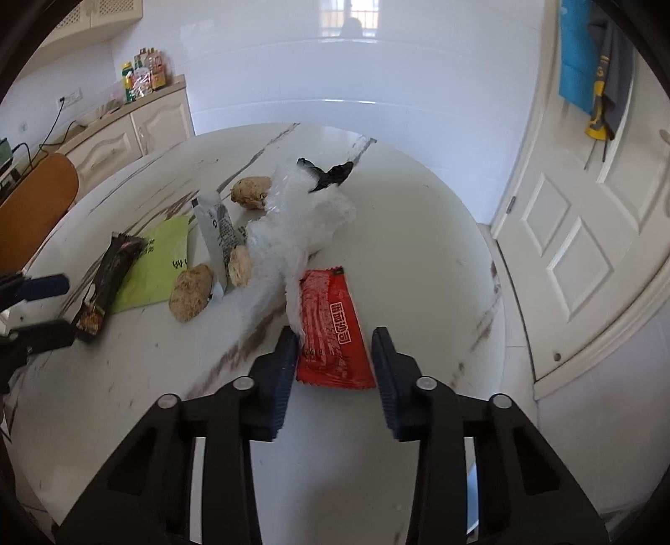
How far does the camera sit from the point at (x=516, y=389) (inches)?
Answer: ~26.9 in
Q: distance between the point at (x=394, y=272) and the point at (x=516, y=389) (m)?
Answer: ~0.922 m
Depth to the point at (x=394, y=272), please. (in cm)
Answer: ~15.1 cm
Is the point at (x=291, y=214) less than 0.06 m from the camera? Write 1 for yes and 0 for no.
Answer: 0
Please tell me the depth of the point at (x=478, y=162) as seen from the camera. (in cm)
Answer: ~102.0 cm
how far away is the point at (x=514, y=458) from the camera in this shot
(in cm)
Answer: ~4.0 cm
